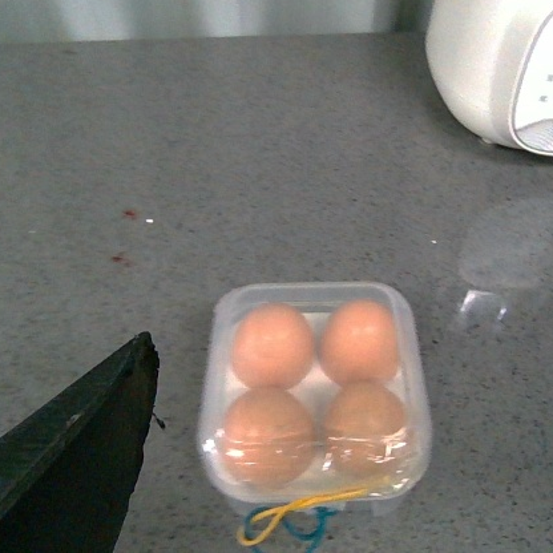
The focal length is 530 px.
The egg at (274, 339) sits 24 centimetres from the camera.
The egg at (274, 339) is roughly 4 centimetres across.
